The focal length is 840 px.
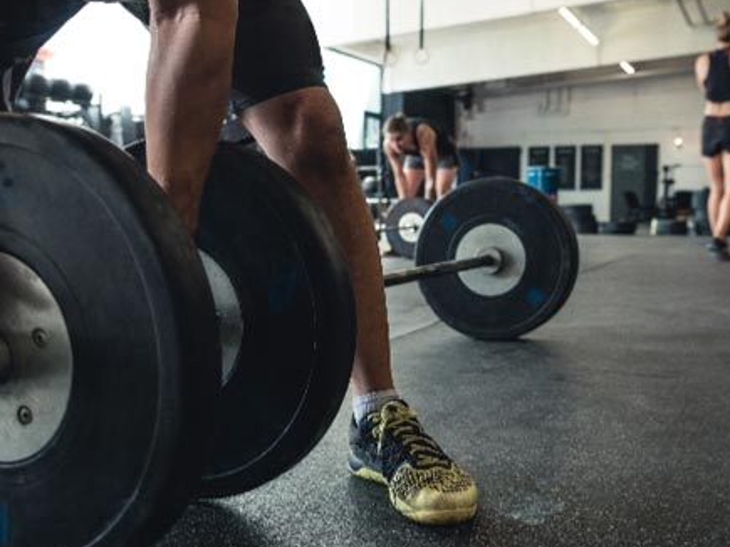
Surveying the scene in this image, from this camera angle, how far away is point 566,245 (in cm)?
176

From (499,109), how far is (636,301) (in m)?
11.1

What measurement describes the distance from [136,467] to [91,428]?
5 cm

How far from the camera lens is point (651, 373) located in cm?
154

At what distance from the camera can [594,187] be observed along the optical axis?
12974mm

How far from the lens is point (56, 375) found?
574mm

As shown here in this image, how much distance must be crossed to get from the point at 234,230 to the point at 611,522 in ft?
1.53

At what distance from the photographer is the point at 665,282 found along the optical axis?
3.19 m

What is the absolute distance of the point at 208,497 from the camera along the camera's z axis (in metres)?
0.85

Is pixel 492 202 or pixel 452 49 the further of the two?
pixel 452 49

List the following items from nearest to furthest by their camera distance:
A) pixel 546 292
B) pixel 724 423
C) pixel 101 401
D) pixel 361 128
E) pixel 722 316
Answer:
pixel 101 401
pixel 724 423
pixel 546 292
pixel 722 316
pixel 361 128

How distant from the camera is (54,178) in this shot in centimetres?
55

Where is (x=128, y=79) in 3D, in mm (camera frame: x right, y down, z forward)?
(-1826, -1491, 6491)

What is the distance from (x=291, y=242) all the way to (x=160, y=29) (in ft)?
0.72

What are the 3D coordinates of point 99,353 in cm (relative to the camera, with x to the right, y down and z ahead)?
(-18, 5, 55)

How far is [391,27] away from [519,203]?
6567mm

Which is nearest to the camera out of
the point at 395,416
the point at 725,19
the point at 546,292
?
the point at 395,416

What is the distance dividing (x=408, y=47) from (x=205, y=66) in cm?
965

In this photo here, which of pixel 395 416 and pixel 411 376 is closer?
pixel 395 416

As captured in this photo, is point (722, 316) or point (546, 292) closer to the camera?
point (546, 292)

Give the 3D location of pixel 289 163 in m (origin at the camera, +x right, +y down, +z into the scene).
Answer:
(-0.09, -0.12, 0.96)

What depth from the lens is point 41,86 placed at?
567 cm

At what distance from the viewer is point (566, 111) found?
42.9ft
